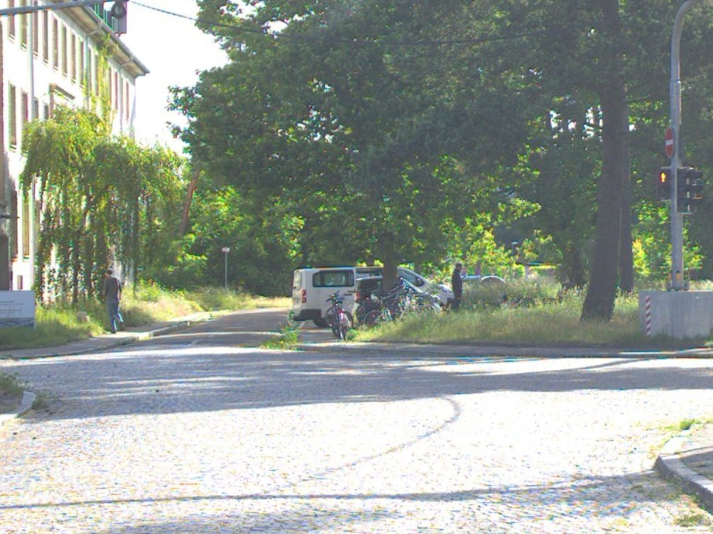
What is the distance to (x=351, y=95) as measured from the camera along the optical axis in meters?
64.3

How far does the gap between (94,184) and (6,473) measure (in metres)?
61.0

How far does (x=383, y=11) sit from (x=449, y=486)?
4758cm

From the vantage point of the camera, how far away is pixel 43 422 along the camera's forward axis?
26.5 meters

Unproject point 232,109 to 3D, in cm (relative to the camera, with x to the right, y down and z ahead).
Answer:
(-343, -430, 6735)

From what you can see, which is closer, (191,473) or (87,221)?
(191,473)

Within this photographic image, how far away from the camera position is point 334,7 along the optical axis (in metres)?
66.0

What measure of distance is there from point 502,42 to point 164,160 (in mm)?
24811

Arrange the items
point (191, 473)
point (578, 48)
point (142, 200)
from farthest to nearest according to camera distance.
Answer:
1. point (142, 200)
2. point (578, 48)
3. point (191, 473)

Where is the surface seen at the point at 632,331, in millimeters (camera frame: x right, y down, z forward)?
(5437, 1271, 47914)

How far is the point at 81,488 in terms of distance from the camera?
57.6 feet

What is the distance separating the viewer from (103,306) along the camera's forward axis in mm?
67457

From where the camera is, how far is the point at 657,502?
649 inches

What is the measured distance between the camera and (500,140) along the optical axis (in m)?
50.8

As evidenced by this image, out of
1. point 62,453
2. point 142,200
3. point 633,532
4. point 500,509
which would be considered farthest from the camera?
point 142,200

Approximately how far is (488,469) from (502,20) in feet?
115

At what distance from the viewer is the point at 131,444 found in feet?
73.8

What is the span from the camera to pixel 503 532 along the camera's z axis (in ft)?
46.9

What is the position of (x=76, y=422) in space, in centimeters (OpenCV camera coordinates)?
(-294, 162, 2570)

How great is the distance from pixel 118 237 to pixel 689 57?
106ft

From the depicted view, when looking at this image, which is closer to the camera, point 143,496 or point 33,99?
point 143,496

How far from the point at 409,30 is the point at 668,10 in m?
14.9

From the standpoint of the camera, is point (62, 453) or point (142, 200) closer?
point (62, 453)
